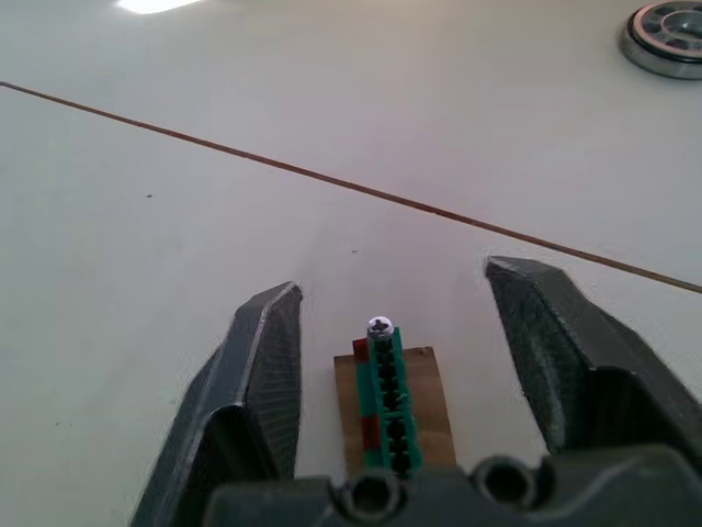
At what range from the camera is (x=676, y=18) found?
0.675 feet

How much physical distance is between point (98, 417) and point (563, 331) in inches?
4.56

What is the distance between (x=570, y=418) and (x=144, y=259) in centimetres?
13.2

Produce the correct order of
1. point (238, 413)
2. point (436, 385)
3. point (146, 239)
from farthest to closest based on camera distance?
point (146, 239)
point (436, 385)
point (238, 413)

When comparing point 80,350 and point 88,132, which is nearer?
point 80,350

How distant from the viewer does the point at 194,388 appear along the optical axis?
66 millimetres

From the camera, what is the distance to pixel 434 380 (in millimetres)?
106

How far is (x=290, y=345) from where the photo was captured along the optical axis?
0.088m

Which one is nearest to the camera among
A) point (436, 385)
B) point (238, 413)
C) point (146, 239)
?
point (238, 413)

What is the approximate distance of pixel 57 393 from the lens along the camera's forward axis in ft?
0.386

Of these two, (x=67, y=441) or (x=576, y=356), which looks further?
(x=67, y=441)

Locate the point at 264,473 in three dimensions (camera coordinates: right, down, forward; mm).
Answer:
(-14, 34, 68)

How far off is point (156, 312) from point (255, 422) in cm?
8.3

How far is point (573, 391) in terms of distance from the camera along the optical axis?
65 mm

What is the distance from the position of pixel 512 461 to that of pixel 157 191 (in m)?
0.151

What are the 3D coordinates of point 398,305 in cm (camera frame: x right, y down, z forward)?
(1.4, 1.4, 13.1)

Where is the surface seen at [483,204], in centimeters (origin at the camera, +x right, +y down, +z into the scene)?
(4.8, -2.1, 15.7)

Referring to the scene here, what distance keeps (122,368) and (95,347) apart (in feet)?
0.039

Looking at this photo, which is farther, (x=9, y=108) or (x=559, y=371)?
(x=9, y=108)

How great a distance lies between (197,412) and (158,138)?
15.1 centimetres

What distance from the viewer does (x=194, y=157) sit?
0.173m

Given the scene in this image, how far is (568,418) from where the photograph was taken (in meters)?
0.066

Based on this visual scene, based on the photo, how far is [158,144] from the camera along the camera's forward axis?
17.8 cm
